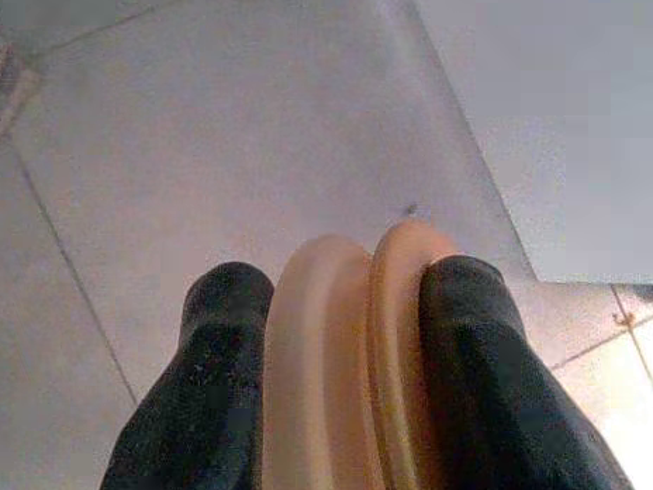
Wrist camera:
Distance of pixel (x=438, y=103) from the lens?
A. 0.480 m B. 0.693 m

B.

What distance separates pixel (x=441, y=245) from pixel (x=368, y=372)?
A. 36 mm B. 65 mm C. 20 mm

A.

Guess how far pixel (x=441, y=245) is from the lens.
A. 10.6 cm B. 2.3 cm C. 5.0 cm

A.

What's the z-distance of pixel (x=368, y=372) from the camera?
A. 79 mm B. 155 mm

A.

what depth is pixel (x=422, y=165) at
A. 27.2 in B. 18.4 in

A.

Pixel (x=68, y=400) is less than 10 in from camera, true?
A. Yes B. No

B.

